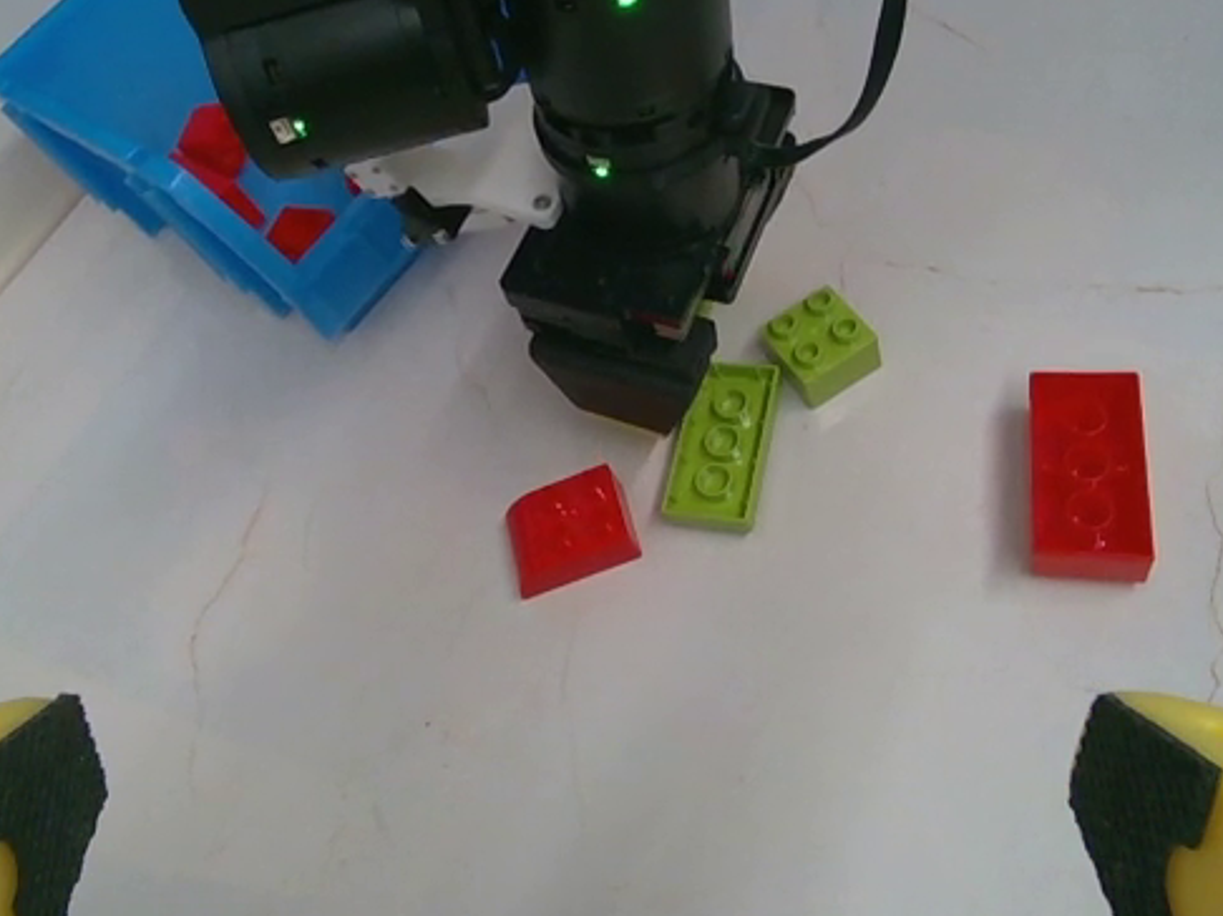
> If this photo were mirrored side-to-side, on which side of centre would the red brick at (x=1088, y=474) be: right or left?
left
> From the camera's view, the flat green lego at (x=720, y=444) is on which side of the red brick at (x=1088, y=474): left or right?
left
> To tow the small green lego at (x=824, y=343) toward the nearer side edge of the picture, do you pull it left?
no
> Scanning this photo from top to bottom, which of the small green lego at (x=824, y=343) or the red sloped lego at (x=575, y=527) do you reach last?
the red sloped lego
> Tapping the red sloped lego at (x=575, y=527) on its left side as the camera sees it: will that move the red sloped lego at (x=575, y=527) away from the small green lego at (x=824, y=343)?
no
